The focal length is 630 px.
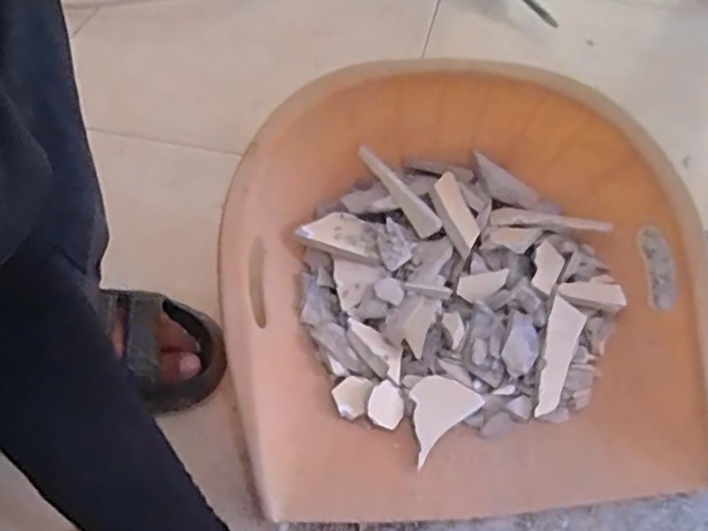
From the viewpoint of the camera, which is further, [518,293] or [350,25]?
[350,25]

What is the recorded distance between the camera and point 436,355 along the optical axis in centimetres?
56.5

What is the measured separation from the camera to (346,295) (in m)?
0.594

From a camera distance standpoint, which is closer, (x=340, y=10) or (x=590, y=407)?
(x=590, y=407)

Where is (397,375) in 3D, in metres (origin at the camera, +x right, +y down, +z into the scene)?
(0.039, 0.097, 0.556)

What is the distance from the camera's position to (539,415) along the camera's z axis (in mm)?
539

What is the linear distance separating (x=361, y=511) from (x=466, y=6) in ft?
2.899

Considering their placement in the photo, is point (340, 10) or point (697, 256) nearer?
point (697, 256)

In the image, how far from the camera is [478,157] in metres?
0.670

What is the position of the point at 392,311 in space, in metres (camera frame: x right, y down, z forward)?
(0.036, 0.042, 0.571)

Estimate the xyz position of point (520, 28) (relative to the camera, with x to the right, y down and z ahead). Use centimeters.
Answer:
(26.6, -37.8, 100.0)

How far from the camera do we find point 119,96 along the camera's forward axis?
824 millimetres

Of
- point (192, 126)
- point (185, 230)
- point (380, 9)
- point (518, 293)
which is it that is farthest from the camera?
point (380, 9)

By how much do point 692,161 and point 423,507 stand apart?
21.94 inches

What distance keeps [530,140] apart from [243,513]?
44.4cm

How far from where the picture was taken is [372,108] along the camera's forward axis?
2.061 feet

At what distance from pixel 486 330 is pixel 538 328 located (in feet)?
0.161

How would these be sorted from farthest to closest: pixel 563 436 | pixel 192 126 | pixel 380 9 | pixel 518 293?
pixel 380 9 > pixel 192 126 > pixel 518 293 > pixel 563 436

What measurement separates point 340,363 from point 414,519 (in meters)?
0.146

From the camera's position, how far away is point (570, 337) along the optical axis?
0.564 metres

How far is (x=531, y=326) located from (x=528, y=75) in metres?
0.248

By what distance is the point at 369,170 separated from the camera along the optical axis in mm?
654

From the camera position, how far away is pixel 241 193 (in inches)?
22.03
